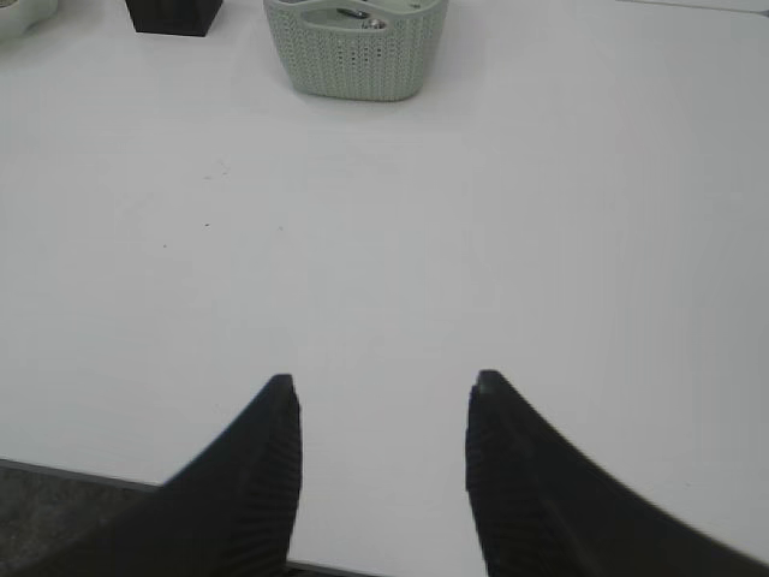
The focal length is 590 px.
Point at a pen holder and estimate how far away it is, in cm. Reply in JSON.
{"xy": [343, 48], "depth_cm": 47.7}
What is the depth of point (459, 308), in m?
0.395
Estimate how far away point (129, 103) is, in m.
0.524
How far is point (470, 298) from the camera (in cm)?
40.0
